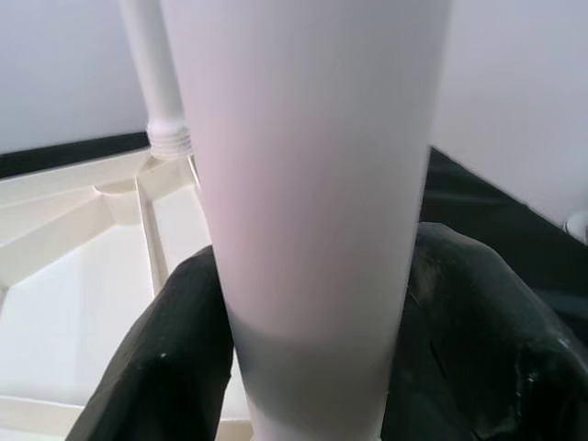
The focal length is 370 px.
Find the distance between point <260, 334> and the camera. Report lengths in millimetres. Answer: 65
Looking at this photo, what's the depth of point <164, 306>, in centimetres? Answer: 6
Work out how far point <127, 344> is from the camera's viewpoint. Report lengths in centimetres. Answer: 6
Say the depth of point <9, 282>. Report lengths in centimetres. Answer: 27
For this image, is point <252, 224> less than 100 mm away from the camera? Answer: Yes
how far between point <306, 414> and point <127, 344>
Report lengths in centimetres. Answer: 4
